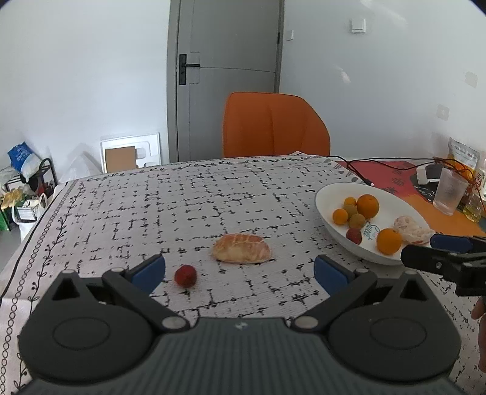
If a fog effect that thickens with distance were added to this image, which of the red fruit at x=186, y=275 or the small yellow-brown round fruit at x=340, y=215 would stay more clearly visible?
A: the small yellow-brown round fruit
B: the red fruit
B

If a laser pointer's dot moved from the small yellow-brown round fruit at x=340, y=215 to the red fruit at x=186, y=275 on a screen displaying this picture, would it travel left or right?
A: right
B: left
B

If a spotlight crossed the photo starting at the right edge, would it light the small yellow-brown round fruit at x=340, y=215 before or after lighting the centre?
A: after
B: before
B

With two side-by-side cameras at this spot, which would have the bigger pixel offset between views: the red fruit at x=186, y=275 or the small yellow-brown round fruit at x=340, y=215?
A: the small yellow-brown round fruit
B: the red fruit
B

